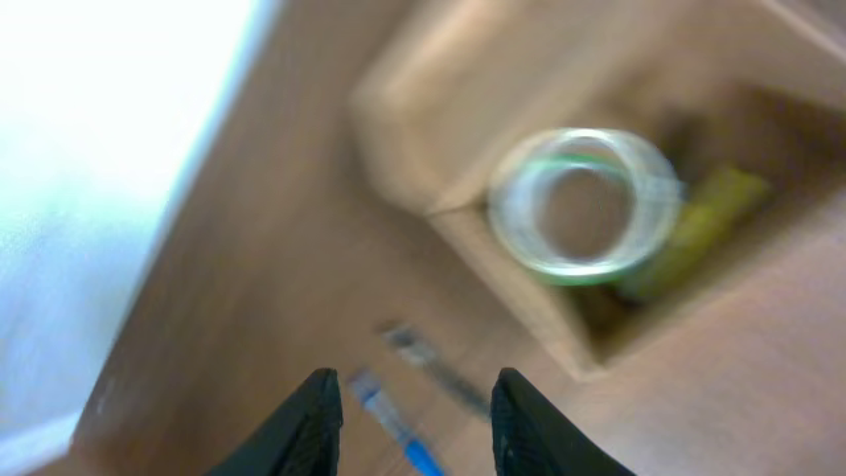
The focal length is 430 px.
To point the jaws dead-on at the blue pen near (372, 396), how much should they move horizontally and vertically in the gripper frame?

Aligning the claw with the blue pen near (372, 396) in the gripper's frame takes 5 centimeters to the left and 26 centimeters down.

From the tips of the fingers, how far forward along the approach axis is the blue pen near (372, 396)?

The approach depth from the fingertips to the blue pen near (372, 396) is about 24 centimeters.

